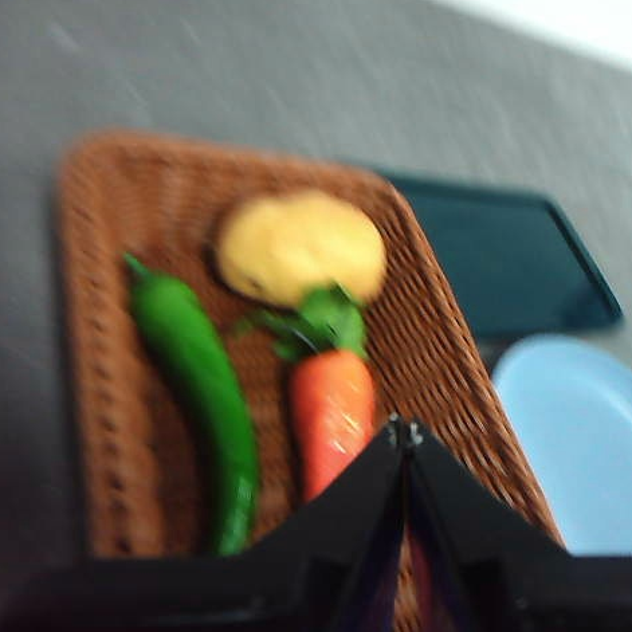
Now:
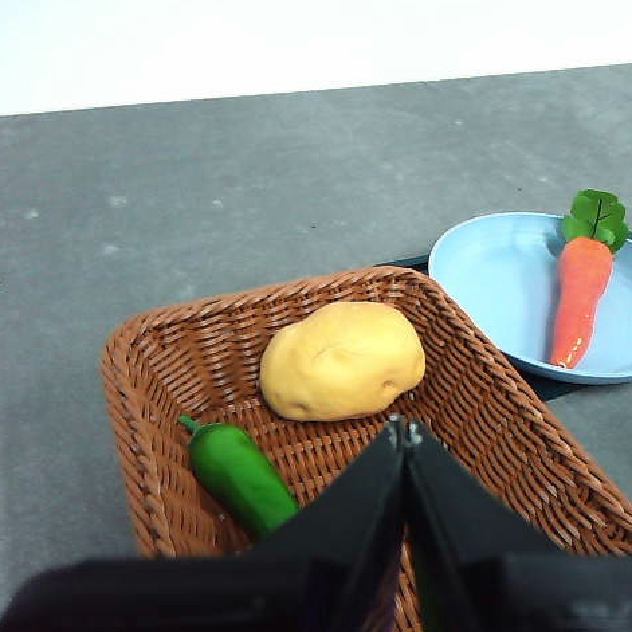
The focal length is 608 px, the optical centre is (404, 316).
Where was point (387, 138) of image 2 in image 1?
[374, 33]
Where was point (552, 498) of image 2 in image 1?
[461, 435]
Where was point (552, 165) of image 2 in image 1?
[517, 126]
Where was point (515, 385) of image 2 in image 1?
[459, 330]
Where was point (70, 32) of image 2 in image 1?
out of view
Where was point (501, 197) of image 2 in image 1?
[466, 140]
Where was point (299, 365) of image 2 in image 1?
[270, 245]
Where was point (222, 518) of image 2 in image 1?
[152, 368]
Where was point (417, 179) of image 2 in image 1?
[395, 89]
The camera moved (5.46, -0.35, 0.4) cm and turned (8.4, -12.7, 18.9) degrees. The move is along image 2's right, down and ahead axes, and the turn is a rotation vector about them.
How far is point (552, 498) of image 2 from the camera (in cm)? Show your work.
Same point in image 1: (461, 435)
Lens distortion: small
Without the rotation = (461, 435) rotated by (-8.4, 12.7, -18.9) degrees = (660, 488)
Parallax in x = 660 - 552 = 108 px
Pixels from centre = 660 - 404 = 256 px
Depth = (focal length · move right - pixels from centre · move ahead) / parallax = (608 · 5.46 - 256 · 0.4) / 108 = (3319.68 - 102.4) / 108 = 3217.28 / 108 = 29.8 cm
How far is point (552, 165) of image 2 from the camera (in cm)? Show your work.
Same point in image 1: (517, 126)
Lens distortion: small
Without the rotation = (517, 126) rotated by (-8.4, 12.7, -18.9) degrees = (599, 163)
Parallax in x = 599 - 552 = 47 px
Pixels from centre = 599 - 404 = 195 px
Depth = (focal length · move right - pixels from centre · move ahead) / parallax = (608 · 5.46 - 195 · 0.4) / 47 = (3319.68 - 78) / 47 = 3241.68 / 47 = 69.0 cm
